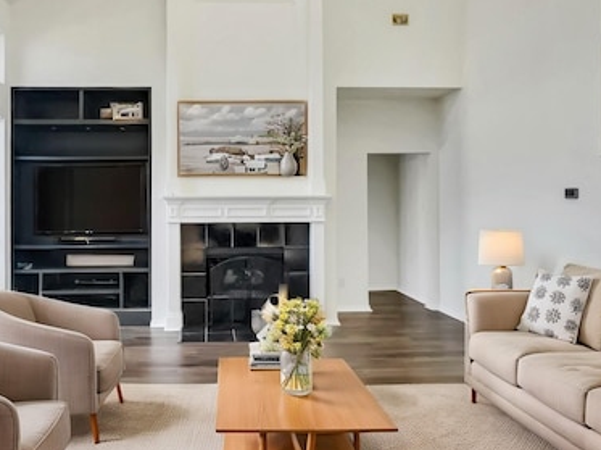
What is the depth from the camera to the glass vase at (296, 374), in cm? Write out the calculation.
Edges: (297, 354), (296, 396)
True size across the line of sight ≈ 21.7 cm
Size in pixels = √((297 - 296)² + (396 - 354)²) = 42 px
Focal length ≈ 540 px
Depth = focal length × true size / size in pixels = 540 × 21.7 / 42 = 279.0 cm
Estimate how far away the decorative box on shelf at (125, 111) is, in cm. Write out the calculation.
Edges: (110, 110), (143, 110)
True size across the line of sight ≈ 37.5 cm
Size in pixels = 143 - 110 = 33 px
Depth = focal length × true size / size in pixels = 540 × 37.5 / 33 = 613.6 cm
